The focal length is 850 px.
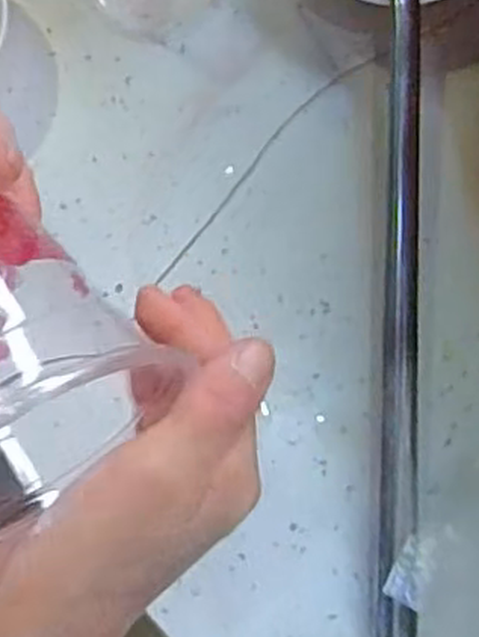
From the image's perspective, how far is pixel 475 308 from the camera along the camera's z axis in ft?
1.728

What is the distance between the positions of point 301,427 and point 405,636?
0.127m

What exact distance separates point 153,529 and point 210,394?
46 millimetres

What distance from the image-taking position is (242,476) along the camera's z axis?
0.288 m

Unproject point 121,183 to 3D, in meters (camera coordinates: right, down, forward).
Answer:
(-0.074, -0.085, 0.527)

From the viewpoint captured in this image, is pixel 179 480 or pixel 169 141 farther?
pixel 169 141

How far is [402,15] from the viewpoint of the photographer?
0.487 meters

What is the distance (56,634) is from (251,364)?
0.102m

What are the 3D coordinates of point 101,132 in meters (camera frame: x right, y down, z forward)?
(-0.088, -0.119, 0.533)

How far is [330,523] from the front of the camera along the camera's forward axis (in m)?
0.515

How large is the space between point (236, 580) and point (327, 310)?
6.68 inches

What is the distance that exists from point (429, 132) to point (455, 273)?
9.2 centimetres

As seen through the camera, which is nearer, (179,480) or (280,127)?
(179,480)

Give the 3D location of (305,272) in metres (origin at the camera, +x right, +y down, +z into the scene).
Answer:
(0.041, -0.029, 0.527)

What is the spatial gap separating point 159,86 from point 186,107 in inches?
0.91

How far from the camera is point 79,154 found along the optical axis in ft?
1.739

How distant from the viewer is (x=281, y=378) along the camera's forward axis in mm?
520

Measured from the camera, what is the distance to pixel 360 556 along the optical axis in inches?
20.19

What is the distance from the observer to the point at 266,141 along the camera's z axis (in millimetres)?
533

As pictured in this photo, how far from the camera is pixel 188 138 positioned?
0.533 m
